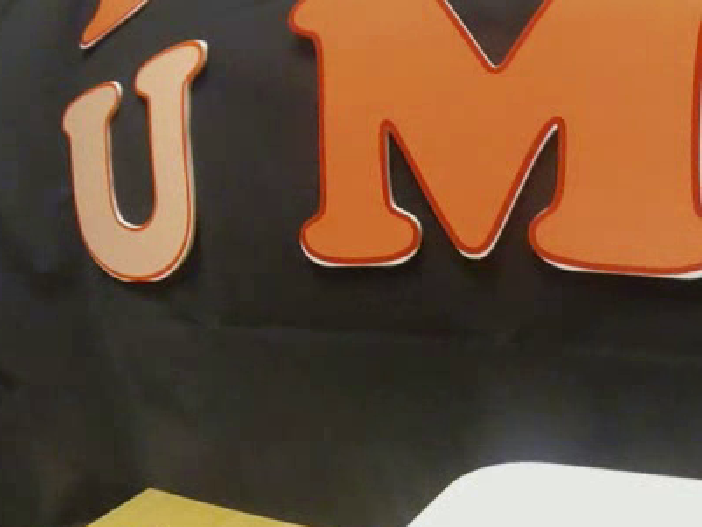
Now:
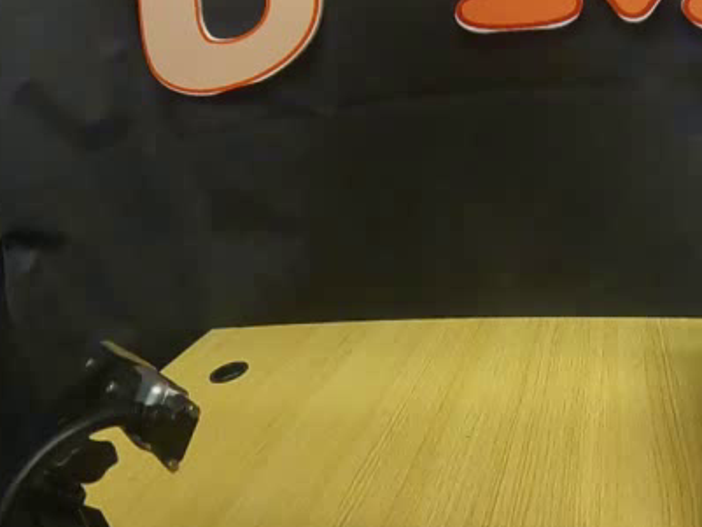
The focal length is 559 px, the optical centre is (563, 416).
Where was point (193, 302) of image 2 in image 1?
[130, 462]
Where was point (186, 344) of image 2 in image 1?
[122, 499]
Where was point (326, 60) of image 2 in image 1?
[206, 269]
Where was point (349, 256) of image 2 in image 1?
[248, 460]
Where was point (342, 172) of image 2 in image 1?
[232, 385]
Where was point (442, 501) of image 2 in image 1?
out of view
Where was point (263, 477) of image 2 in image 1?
out of view
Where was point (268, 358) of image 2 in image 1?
out of view
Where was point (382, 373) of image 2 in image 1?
out of view
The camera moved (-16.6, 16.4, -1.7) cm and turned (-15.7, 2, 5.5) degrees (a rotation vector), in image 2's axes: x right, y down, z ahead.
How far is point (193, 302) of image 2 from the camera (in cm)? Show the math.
Match in image 1: (130, 462)
Lens distortion: too large to triangulate
Estimated depth ~ 74.5 cm
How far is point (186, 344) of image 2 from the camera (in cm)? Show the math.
Match in image 1: (122, 499)
Lens distortion: too large to triangulate
Estimated depth ~ 77.0 cm
